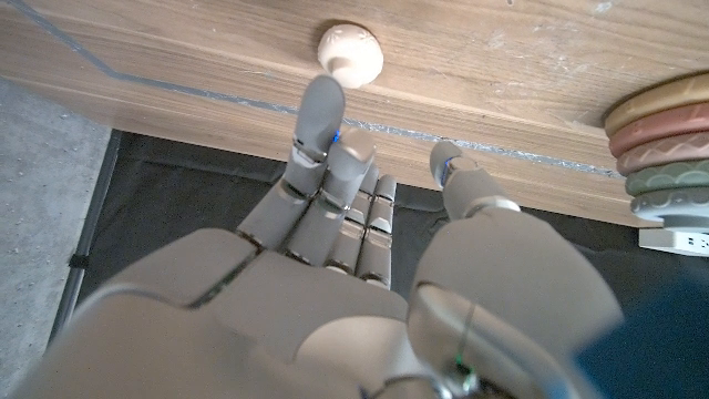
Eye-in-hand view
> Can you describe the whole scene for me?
A grey robotic hand reaches toward the edge of a wooden surface, where a small cream object sits near a strip of shiny tape. A stack of rings in muted colours stands off to the right. Dark material and a grey floor can be seen beyond the wood.
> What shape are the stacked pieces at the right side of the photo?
Round, like rings
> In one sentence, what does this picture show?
A grey robotic hand is held over the edge of a wooden surface that has a few items on it.
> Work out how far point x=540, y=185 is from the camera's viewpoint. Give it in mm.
About 442 millimeters.
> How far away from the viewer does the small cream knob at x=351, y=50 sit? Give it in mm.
About 179 millimeters.
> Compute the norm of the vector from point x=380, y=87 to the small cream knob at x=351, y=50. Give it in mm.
About 67 millimeters.
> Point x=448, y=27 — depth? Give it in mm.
About 167 millimeters.
